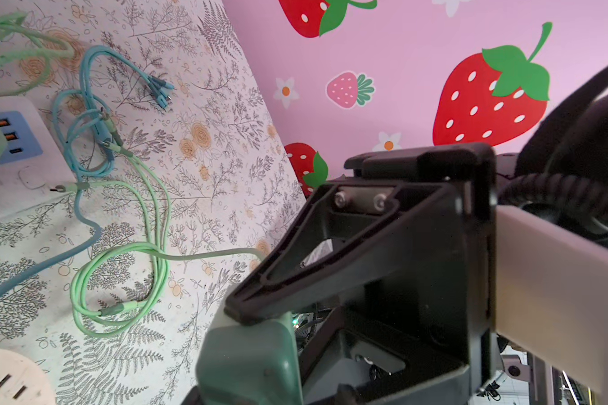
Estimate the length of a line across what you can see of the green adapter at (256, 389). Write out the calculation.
Physical span ~ 2.7 cm
Edge pixels: (201, 397), (301, 384)
Apparent span = sqrt((301 - 201)**2 + (397 - 384)**2) = 101 px
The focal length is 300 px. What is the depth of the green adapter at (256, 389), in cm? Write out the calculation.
Distance from the camera = focal length * physical span / apparent span = 300 * 2.7 / 101 = 8.0 cm
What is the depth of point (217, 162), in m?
0.47
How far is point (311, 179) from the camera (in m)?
0.76
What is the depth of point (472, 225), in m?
0.11
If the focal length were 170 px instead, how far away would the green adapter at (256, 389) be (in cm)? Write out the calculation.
Distance from the camera = focal length * physical span / apparent span = 170 * 2.7 / 101 = 4.5 cm
